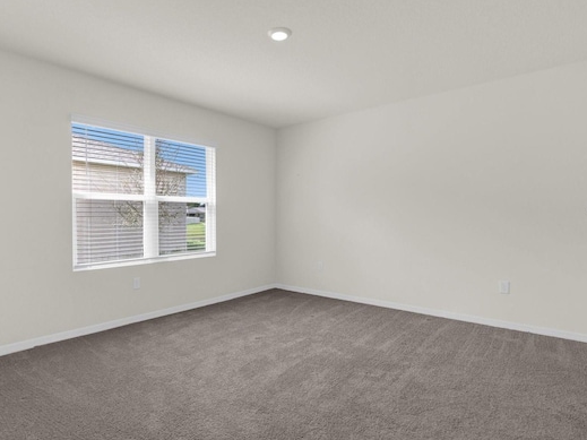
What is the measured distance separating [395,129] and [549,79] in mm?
1537

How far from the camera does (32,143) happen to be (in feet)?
9.91

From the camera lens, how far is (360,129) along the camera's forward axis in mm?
4877

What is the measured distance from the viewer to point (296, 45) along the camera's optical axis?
2963 mm

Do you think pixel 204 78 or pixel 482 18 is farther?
pixel 204 78

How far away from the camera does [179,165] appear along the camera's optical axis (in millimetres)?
4356

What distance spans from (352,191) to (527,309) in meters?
2.31

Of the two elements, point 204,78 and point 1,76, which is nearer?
point 1,76

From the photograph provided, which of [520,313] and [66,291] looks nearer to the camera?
[66,291]

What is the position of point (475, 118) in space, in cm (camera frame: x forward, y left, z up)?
(403, -195, 110)

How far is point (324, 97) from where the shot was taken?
14.2ft

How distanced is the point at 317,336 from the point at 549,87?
327 centimetres

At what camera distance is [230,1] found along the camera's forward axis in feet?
7.61

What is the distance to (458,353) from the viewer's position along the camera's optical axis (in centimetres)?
320

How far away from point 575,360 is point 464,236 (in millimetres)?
1459

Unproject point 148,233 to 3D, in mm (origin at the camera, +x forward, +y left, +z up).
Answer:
(4016, 1656, -154)

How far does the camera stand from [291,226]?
560cm

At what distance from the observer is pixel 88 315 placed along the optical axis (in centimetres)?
344

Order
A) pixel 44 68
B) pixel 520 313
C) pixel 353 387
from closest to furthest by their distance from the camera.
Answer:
pixel 353 387 < pixel 44 68 < pixel 520 313

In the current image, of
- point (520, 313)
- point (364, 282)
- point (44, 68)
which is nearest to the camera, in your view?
point (44, 68)

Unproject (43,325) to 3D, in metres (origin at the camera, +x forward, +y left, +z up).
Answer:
(3.11, 2.24, -0.94)

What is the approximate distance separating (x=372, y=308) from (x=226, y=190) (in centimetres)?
245

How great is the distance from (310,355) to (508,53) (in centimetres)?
310
